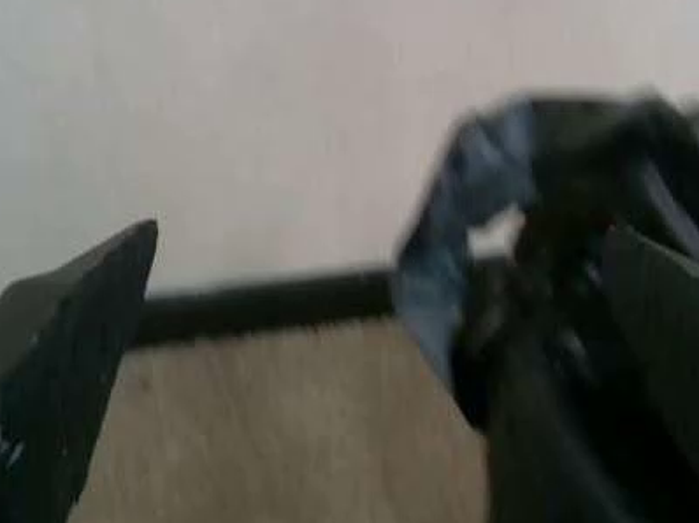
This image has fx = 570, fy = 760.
Tell me the distance between the camera and the garbage bag at [617, 186]. Tell me briefly.

Roughly 215 mm.

Looking at this photo, what's the depth of the point at [311, 311]? Tell me briefly.

575 mm or so.

what depth is the point at [404, 501] at
Tell me briefly.

It's roughly 488 mm from the lens.

Is the point at [134, 143] less than 830 mm from the camera?

yes

For this image, determine the depth of the point at [25, 16]. Tell me briefly.

Close to 360 mm.

Is it the case that the point at [455, 18] lies farther from the camera than the point at [332, 411]?

no

Depth estimate for the point at [246, 494], please. Tell me briefly.

479 mm or so.

